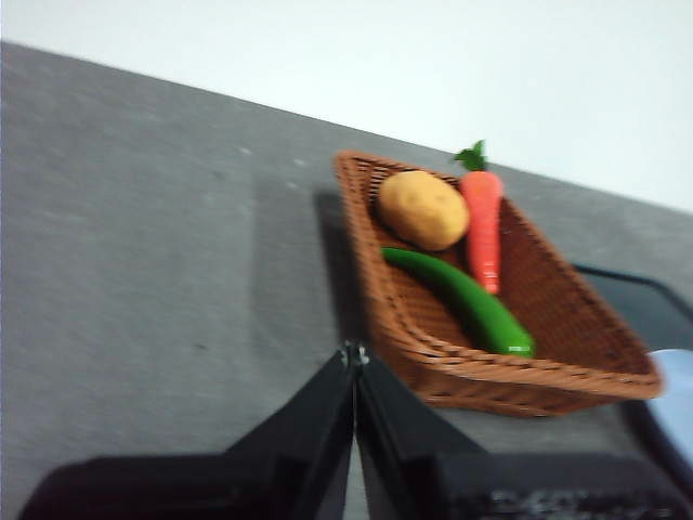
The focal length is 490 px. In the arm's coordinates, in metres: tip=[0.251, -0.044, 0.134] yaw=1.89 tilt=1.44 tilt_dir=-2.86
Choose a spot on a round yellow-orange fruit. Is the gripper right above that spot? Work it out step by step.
Round yellow-orange fruit: at (422, 209)
Going straight down, the gripper lands: below the picture
Gap right in the picture ≈ 0.082 m
Gap up in the picture ≈ 0.298 m
Picture right, in the arm's axes = (cos(yaw), sin(yaw)) = (cos(1.89), sin(1.89)) = (-0.314, 0.949)
Picture up, in the arm's axes = (-sin(yaw), cos(yaw)) = (-0.949, -0.314)
Move = gap right × picture right + gap up × picture up = 0.082 × (-0.314, 0.949) + 0.298 × (-0.949, -0.314) = (-0.309, -0.016) m
New position = tip + move = (0.251, -0.044) + (-0.309, -0.016) = (-0.058, -0.060) m
Length of the move = √((-0.309)² + (-0.016)²) = 0.309 m
Lined up (within 0.02 m)? 0.309 ≥ 0.02, so no
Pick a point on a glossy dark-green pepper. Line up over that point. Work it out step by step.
Glossy dark-green pepper: at (460, 300)
Going straight down, the gripper lands: below the picture
Gap right in the picture ≈ 0.112 m
Gap up in the picture ≈ 0.207 m
Picture right, in the arm's axes = (cos(yaw), sin(yaw)) = (cos(1.89), sin(1.89)) = (-0.314, 0.949)
Picture up, in the arm's axes = (-sin(yaw), cos(yaw)) = (-0.949, -0.314)
Move = gap right × picture right + gap up × picture up = 0.112 × (-0.314, 0.949) + 0.207 × (-0.949, -0.314) = (-0.232, 0.041) m
New position = tip + move = (0.251, -0.044) + (-0.232, 0.041) = (0.019, -0.003) m
Length of the move = √((-0.232)² + 0.041²) = 0.236 m
Lined up before moving (within 0.02 m)? 0.236 ≥ 0.02, so no
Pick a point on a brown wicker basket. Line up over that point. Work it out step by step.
Brown wicker basket: at (606, 374)
Going straight down, the gripper lands: below the picture
Gap right in the picture ≈ 0.174 m
Gap up in the picture ≈ 0.119 m
Picture right, in the arm's axes = (cos(yaw), sin(yaw)) = (cos(1.89), sin(1.89)) = (-0.314, 0.949)
Picture up, in the arm's axes = (-sin(yaw), cos(yaw)) = (-0.949, -0.314)
Move = gap right × picture right + gap up × picture up = 0.174 × (-0.314, 0.949) + 0.119 × (-0.949, -0.314) = (-0.168, 0.128) m
New position = tip + move = (0.251, -0.044) + (-0.168, 0.128) = (0.083, 0.084) m
Length of the move = √((-0.168)² + 0.128²) = 0.211 m
Lined up before moving (within 0.02 m)? 0.211 ≥ 0.02, so no
